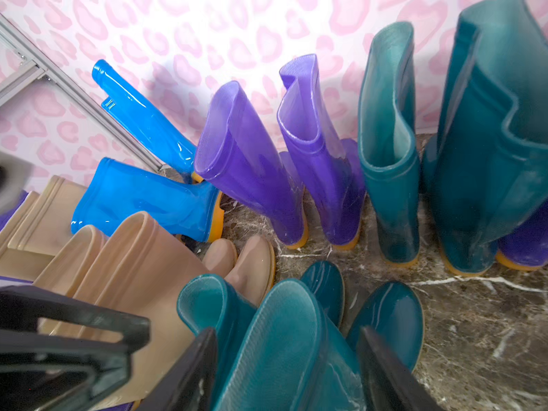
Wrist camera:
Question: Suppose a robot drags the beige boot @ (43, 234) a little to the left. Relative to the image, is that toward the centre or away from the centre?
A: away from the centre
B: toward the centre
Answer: A

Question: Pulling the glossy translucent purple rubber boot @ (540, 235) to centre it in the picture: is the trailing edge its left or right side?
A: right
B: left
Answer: A

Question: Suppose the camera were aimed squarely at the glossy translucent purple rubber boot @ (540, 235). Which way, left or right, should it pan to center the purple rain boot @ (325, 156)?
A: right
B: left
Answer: B

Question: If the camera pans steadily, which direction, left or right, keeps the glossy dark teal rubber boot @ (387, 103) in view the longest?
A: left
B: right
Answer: B

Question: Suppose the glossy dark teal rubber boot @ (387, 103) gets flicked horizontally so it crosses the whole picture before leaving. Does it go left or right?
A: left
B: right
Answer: A

